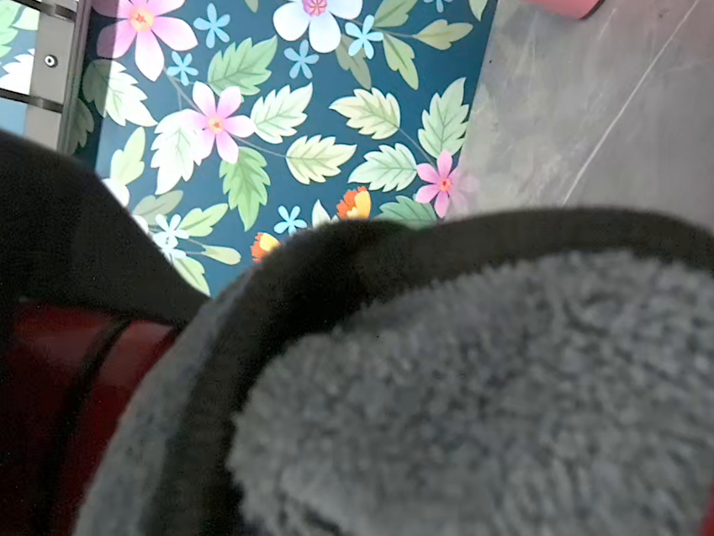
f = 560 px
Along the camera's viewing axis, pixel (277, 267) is 6.7 cm out.
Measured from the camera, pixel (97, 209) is 9.1 cm away.
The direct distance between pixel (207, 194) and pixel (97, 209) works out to 51.3 cm.
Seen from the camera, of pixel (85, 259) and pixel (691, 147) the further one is pixel (691, 147).
